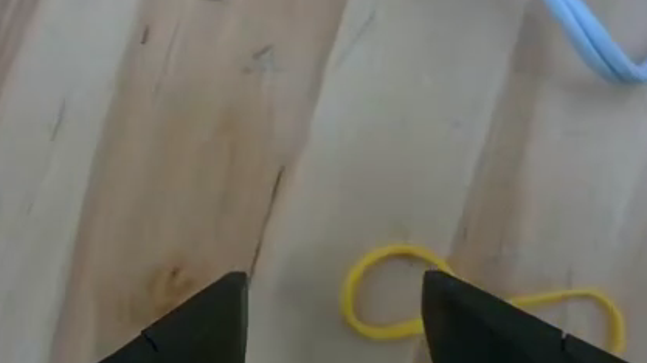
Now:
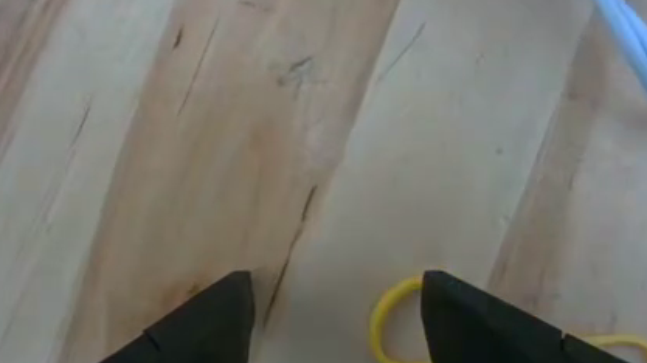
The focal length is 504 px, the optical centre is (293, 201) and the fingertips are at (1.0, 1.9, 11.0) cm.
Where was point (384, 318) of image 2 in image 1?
[356, 285]
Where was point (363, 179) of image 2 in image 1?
[328, 158]
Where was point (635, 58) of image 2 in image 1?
[570, 31]
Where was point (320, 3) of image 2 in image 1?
out of view
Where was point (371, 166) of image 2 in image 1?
[335, 146]
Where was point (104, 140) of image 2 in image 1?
[81, 135]
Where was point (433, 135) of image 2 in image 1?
[391, 115]
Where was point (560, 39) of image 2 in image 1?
[504, 19]
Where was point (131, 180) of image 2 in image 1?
[109, 172]
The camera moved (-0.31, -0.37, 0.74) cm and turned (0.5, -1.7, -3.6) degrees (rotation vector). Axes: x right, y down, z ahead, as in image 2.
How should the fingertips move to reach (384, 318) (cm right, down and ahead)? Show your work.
Match in image 1: (356, 285)
Lens distortion: small
With the camera's turn undone = (356, 285) rotated by (-0.5, 1.7, 3.6) degrees = (366, 294)
Shift in y = 294 - 318 = -24 px
Pixels from centre = 294 - 201 = 93 px
Depth = (focal length * move down - pixels from centre * move ahead) / shift = (504 * (-0.37) - 93 * 0.74) / (-24) = (-186.48 - 68.82) / (-24) = -255.3 / (-24) = 10.6 cm
Right of the camera = (x - centre x) * depth / focal length = (384 - 293) * 10.6 / 504 = 1.9 cm
Down from the camera = (y - centre y) * depth / focal length = (318 - 201) * 10.6 / 504 = 2.5 cm
From the fingertips = (right, down, depth) - fingertips = (1.9, 2.5, 10.6) - (1.0, 1.9, 11.0) = (0.9, 0.6, -0.4) cm
Between the fingers? yes
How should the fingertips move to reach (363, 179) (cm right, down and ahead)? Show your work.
Match in image 1: (328, 158)
Lens distortion: small
With the camera's turn undone = (328, 158) rotated by (-0.5, 1.7, 3.6) degrees = (346, 165)
Shift in x = 346 - 363 = -17 px
Pixels from centre = 346 - 293 = 53 px
Depth = (focal length * move right - pixels from centre * move ahead) / shift = (504 * (-0.31) - 53 * 0.74) / (-17) = (-156.24 - 39.22) / (-17) = -195.46 / (-17) = 11.5 cm
Right of the camera = (x - centre x) * depth / focal length = (363 - 293) * 11.5 / 504 = 1.6 cm
Down from the camera = (y - centre y) * depth / focal length = (179 - 201) * 11.5 / 504 = -0.5 cm
From the fingertips = (right, down, depth) - fingertips = (1.6, -0.5, 11.5) - (1.0, 1.9, 11.0) = (0.6, -2.4, 0.5) cm
Between the fingers? no
